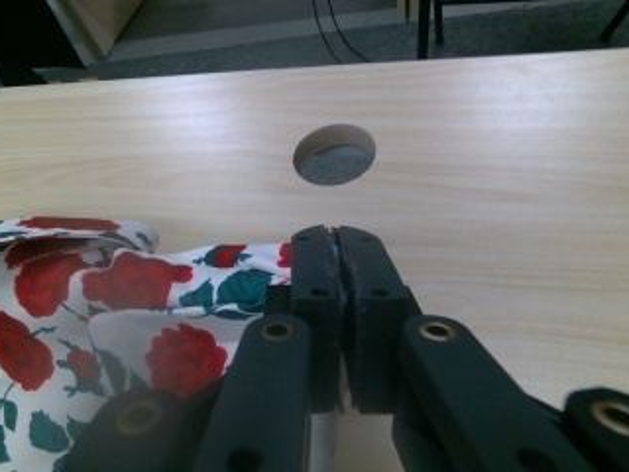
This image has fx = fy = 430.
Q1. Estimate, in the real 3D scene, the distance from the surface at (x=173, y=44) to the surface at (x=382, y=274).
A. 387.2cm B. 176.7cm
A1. B.

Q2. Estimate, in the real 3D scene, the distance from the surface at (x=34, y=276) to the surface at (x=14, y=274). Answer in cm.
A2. 0.9cm

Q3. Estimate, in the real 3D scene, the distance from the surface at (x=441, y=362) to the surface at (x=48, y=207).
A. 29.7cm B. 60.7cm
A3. A.

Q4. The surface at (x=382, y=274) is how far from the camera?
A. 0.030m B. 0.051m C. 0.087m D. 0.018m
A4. C.

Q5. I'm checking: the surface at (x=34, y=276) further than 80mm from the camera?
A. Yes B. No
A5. A.

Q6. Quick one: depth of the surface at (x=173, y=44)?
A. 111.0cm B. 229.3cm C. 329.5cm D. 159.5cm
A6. D.

